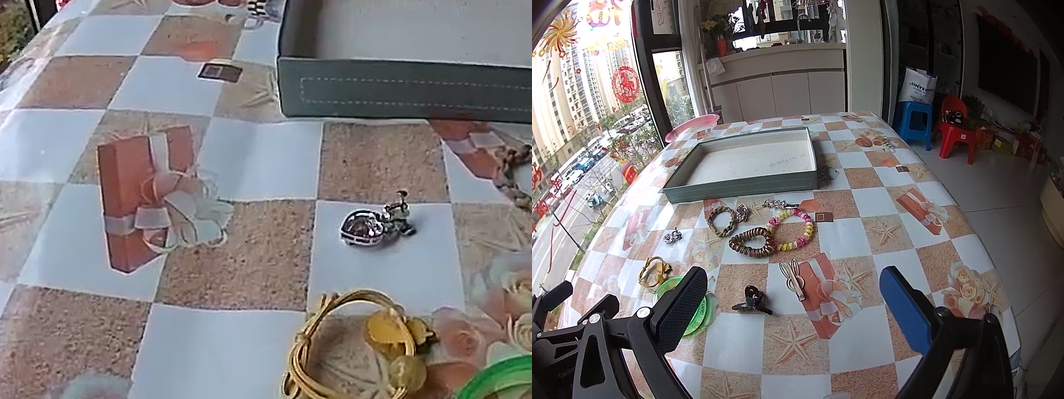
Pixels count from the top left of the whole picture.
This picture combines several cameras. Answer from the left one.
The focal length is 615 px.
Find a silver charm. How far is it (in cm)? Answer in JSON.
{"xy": [377, 226], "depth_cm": 27.0}
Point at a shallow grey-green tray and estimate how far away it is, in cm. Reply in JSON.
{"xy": [514, 100], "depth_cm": 32.1}
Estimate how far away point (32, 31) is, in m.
1.271
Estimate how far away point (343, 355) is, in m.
0.229
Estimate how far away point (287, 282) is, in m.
0.253
